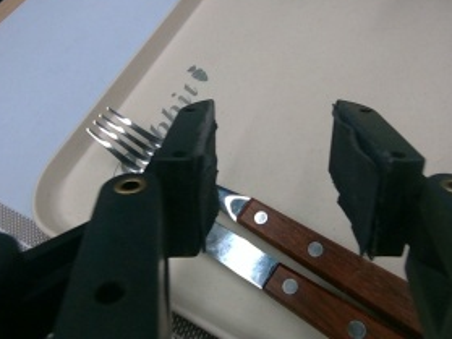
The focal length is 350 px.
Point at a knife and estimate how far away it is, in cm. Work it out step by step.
Location: (366, 283)
Edges: (314, 272), (333, 242)
Size in the image = sqrt((333 - 314)^2 + (272 - 242)^2) = 36 px
Physical size ≈ 1.4 cm
Distance from the camera = focal length * physical size / size in the image = 350 * 1.4 / 36 = 13.6 cm
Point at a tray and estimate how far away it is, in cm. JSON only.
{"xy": [407, 34], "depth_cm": 20.4}
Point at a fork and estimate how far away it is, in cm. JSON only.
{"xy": [133, 148], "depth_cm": 20.5}
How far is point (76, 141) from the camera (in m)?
0.215
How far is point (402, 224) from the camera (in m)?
0.082
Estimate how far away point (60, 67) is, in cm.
28.5
